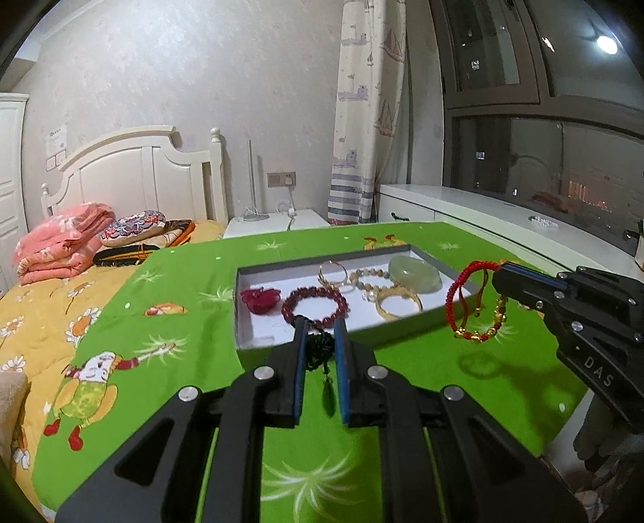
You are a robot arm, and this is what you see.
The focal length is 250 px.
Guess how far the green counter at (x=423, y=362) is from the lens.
212 mm
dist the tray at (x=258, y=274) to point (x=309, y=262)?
77 mm
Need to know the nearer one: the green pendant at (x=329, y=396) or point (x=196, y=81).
the green pendant at (x=329, y=396)
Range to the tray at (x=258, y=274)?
349 mm
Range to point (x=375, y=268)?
392 mm
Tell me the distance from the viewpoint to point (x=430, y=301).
303 mm
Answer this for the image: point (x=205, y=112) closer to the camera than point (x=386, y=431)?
no
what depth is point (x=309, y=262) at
367 mm
